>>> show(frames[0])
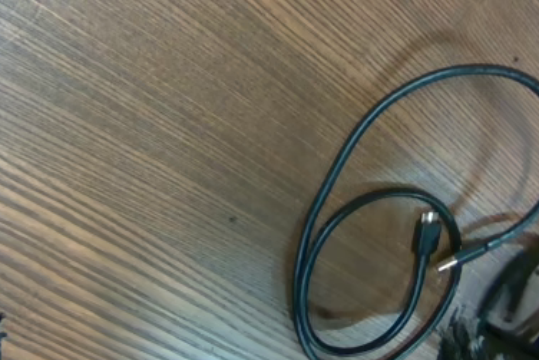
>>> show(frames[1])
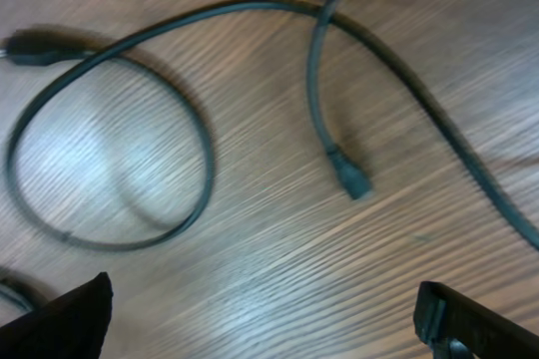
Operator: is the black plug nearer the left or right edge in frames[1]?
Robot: right
